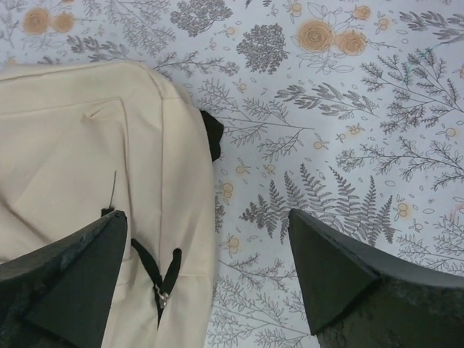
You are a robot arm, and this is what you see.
The TCP must translate sideways to align with the bag at <43, 160>, by 157 mm left.
Measured from the camera, the bag at <43, 160> is 298 mm away.
